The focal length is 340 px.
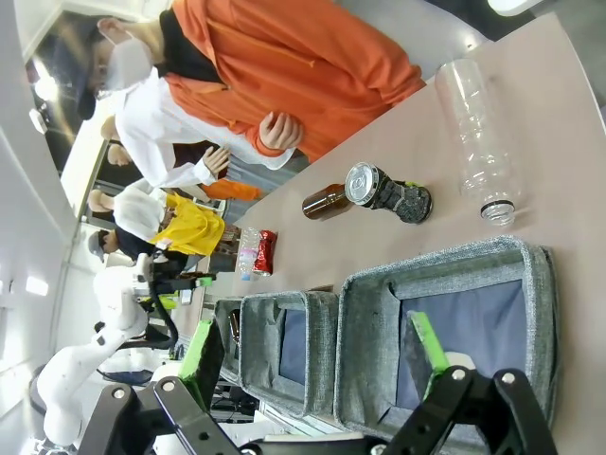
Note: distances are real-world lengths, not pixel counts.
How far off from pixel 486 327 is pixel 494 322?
0.49 inches

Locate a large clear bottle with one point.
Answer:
(479,142)

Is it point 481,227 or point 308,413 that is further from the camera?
point 308,413

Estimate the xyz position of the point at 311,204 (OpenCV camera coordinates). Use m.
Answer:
(0.017, -0.064, 0.729)

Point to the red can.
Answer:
(265, 251)

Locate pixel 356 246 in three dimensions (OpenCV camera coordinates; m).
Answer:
(0.098, 0.024, 0.637)

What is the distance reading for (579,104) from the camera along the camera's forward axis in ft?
0.954

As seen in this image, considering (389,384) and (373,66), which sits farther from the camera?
(373,66)

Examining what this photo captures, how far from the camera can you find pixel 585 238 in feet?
0.895

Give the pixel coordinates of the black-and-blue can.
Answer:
(389, 194)

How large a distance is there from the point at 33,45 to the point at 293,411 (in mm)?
3767

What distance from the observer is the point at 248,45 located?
62.2 centimetres

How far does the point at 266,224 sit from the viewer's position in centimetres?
108.3

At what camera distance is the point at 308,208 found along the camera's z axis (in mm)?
743

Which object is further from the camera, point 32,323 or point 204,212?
point 32,323

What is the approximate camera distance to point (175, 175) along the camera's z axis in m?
1.251

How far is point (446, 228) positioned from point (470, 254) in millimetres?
139

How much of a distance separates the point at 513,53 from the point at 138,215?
8.124ft

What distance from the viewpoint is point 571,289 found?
27.7cm

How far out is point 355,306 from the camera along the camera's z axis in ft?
1.611
